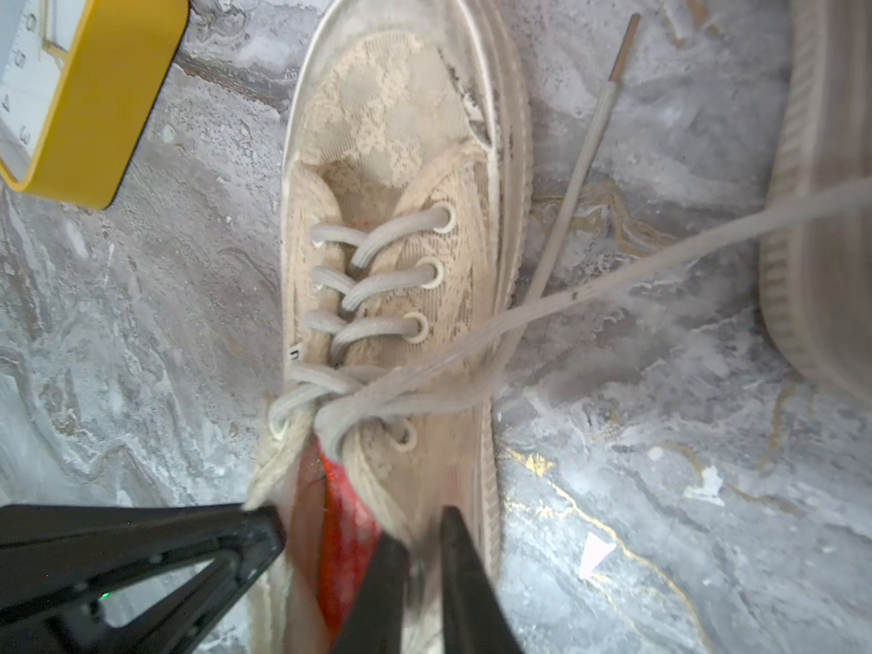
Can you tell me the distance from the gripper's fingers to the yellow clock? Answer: 27.5 centimeters
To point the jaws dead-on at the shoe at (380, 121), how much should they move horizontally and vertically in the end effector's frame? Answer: left: 1.7 centimeters, then up: 8.9 centimeters
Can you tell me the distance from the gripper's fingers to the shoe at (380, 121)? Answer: 12.1 centimeters
